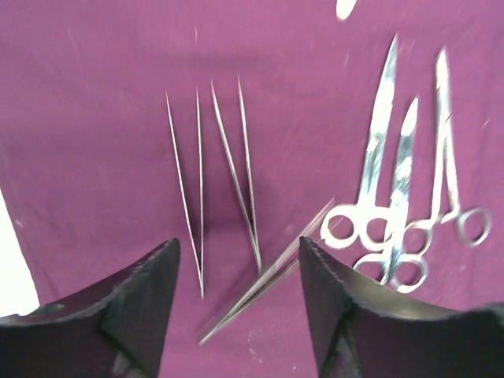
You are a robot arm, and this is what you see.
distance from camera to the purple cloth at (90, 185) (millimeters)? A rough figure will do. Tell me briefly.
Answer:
The camera is 182 millimeters from the purple cloth.
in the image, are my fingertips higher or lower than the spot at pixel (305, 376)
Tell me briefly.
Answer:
The fingertips are higher in the image.
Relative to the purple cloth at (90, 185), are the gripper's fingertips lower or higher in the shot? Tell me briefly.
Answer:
The gripper's fingertips are lower in the shot.
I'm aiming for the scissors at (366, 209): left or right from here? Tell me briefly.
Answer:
From what I can see, right.
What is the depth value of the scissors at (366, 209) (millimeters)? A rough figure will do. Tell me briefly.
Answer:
Around 210 millimeters.
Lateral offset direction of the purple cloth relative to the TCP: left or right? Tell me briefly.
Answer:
Left!
